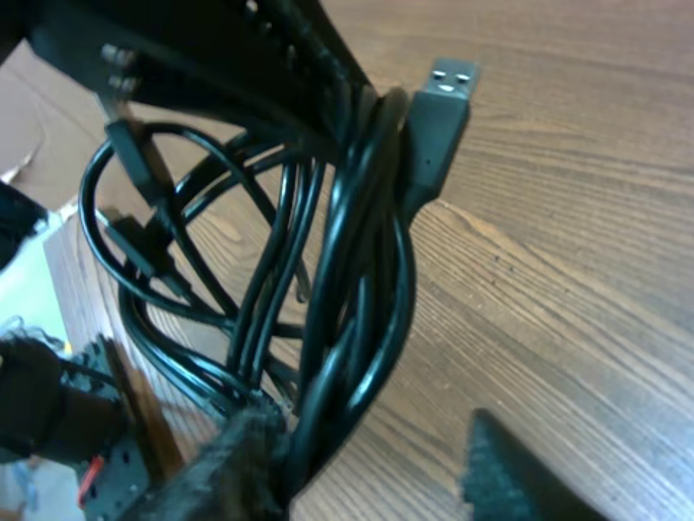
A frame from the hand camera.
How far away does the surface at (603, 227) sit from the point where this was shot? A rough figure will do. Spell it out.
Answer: Three hundred fifty-seven millimetres.
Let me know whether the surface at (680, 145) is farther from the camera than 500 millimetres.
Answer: Nope.
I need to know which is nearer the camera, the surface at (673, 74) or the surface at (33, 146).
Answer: The surface at (673, 74).
